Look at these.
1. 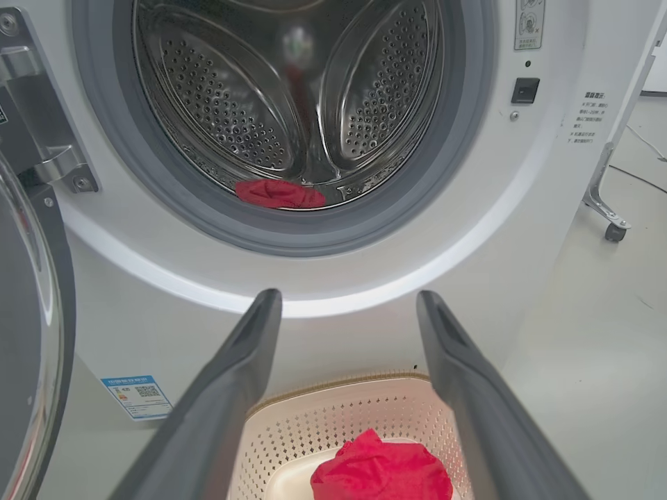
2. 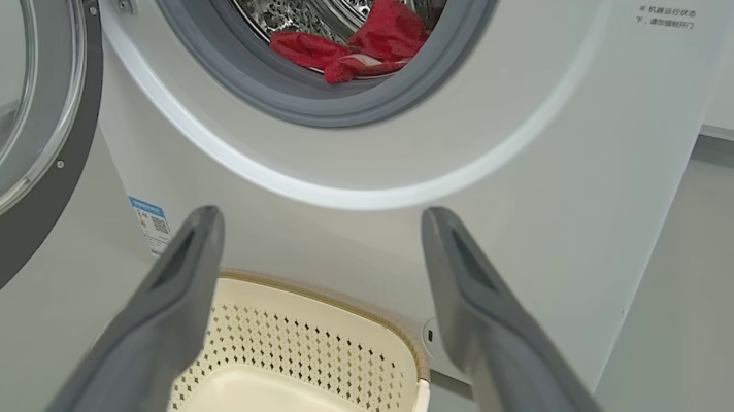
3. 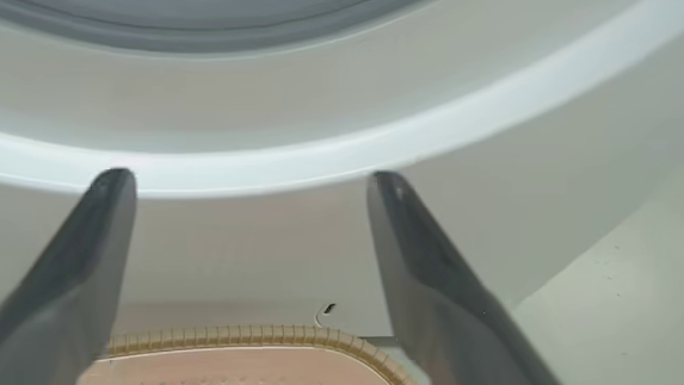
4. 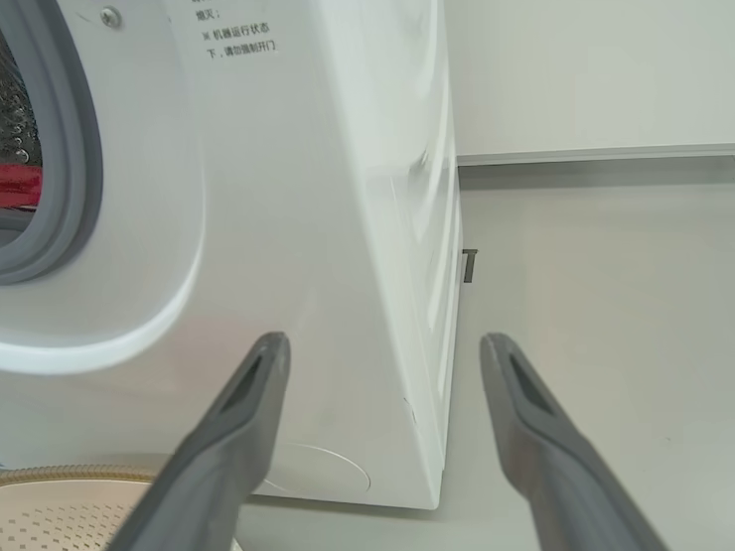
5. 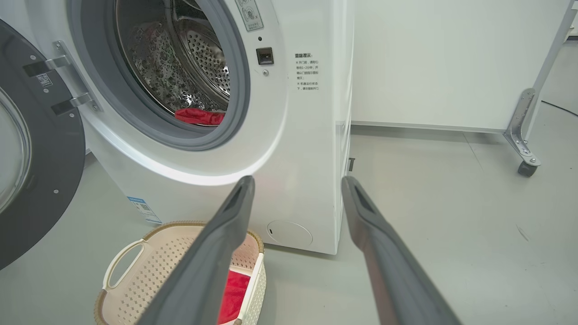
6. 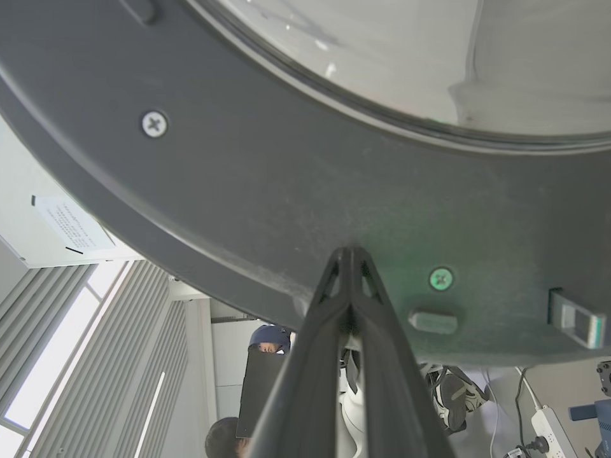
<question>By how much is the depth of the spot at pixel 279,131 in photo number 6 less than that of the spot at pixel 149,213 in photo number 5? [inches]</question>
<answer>20.0</answer>
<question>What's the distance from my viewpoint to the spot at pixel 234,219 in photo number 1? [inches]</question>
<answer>13.1</answer>
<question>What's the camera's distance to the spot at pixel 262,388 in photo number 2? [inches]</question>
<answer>22.0</answer>
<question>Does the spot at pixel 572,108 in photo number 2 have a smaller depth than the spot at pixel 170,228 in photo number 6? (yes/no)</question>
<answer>No</answer>
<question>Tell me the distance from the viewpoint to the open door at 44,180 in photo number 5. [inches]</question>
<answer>14.1</answer>
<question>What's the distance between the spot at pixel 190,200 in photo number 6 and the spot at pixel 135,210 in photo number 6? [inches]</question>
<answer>0.7</answer>
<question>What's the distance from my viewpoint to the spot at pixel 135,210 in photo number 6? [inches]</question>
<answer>4.3</answer>
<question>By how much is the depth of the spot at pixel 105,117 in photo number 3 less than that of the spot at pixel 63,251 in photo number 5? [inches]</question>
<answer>15.3</answer>
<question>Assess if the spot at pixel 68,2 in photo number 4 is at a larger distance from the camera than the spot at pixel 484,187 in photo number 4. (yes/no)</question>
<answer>No</answer>
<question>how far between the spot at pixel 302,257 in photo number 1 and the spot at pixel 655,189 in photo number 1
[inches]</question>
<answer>54.6</answer>
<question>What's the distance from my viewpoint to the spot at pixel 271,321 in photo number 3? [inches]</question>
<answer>15.9</answer>
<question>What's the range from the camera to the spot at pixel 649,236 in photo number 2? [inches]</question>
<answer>14.1</answer>
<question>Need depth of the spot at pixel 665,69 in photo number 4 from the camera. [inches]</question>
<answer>26.1</answer>
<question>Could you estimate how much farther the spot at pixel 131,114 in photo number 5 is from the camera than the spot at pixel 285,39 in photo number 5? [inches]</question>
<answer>6.6</answer>
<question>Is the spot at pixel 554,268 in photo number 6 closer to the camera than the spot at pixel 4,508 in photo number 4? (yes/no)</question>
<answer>Yes</answer>
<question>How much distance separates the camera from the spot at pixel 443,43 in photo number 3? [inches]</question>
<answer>9.4</answer>
